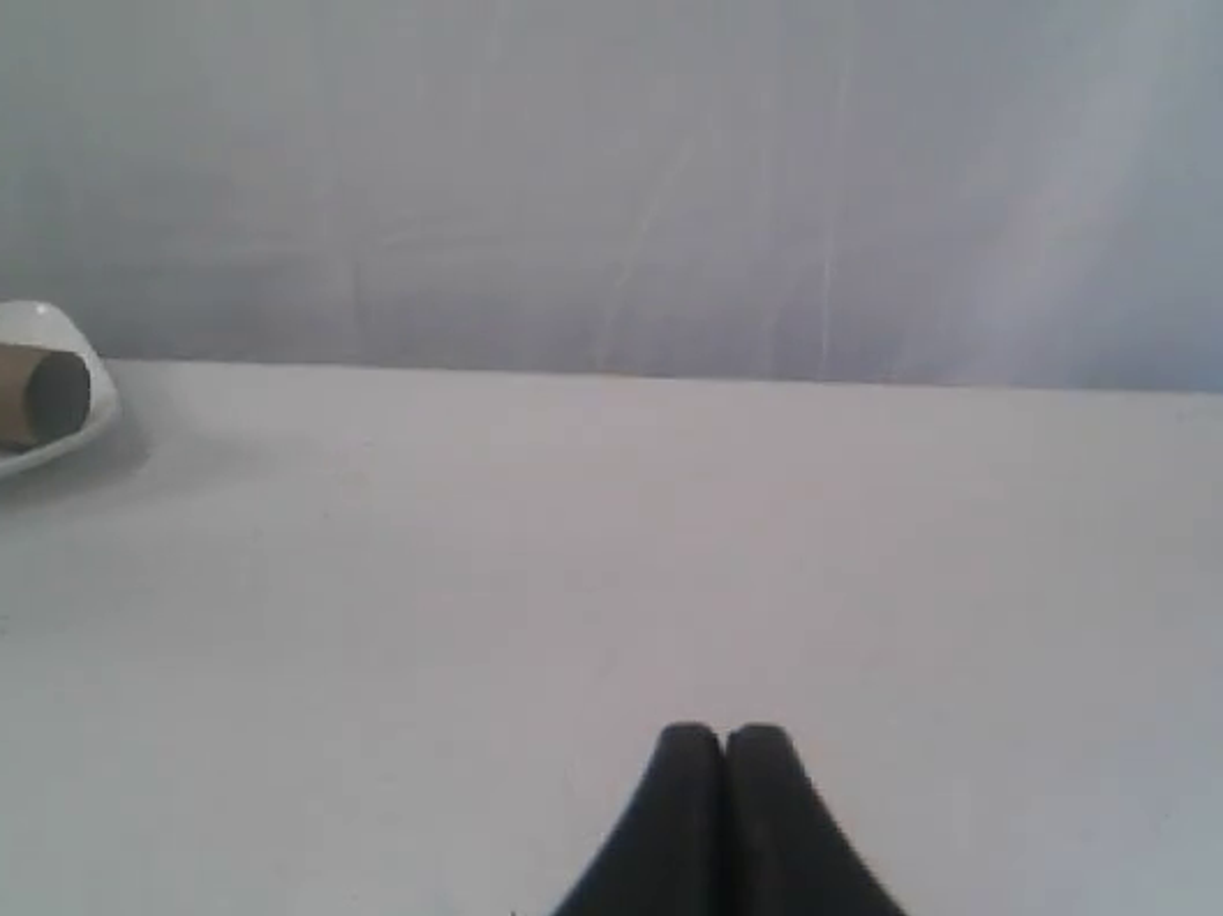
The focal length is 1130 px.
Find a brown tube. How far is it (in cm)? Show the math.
Location: (31, 392)
Edge pixels: (31, 348), (31, 447)
Apparent span = 447 - 348 = 99 px
Actual span ≈ 4.6 cm
Depth = focal length · actual span / apparent span = 1130 · 4.6 / 99 = 52.5 cm
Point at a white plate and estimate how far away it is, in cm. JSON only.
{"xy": [21, 322], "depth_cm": 66.2}
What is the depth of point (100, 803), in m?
0.356
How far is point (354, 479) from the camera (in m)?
0.571
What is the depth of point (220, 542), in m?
0.506
